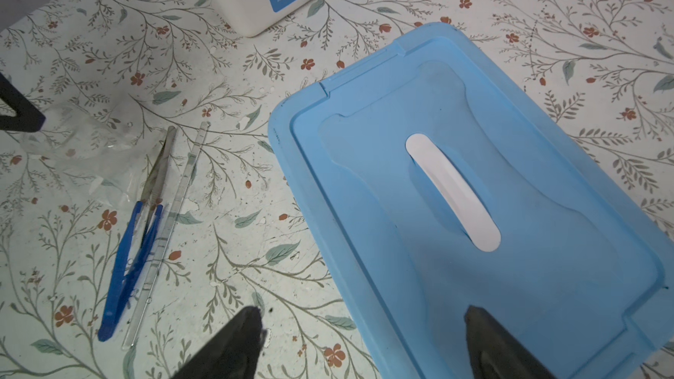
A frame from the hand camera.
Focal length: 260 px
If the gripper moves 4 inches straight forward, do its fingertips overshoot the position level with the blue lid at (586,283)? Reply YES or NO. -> YES.
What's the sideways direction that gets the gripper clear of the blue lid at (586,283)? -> Left.
